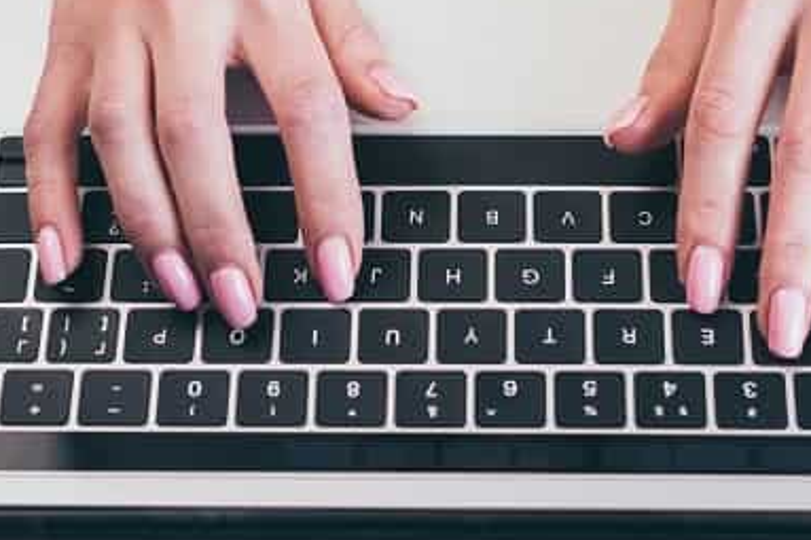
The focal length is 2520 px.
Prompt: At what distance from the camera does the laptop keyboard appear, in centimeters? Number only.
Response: 61.6

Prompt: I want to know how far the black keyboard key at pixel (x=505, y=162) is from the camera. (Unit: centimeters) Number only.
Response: 64.3

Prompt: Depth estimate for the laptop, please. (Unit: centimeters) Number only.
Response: 62.3

